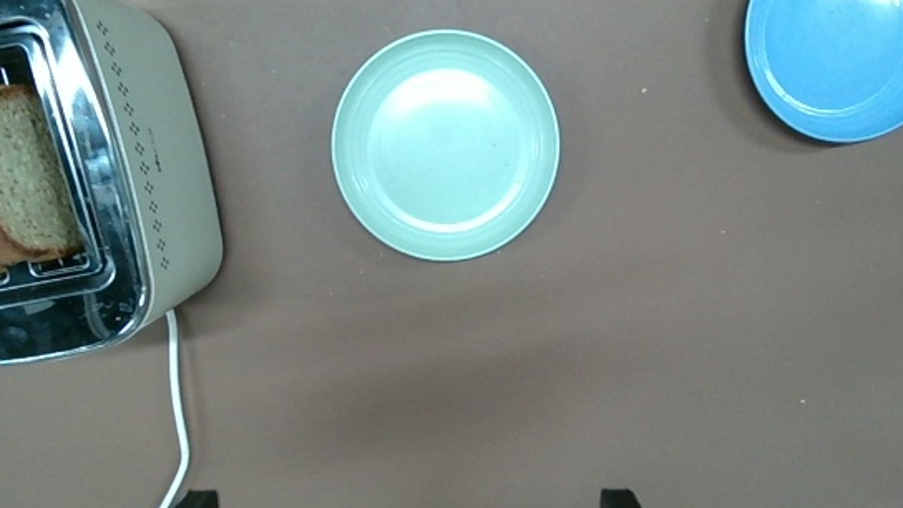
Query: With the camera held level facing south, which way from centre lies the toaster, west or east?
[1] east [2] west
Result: [1] east
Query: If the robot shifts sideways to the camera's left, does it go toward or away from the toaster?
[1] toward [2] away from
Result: [1] toward
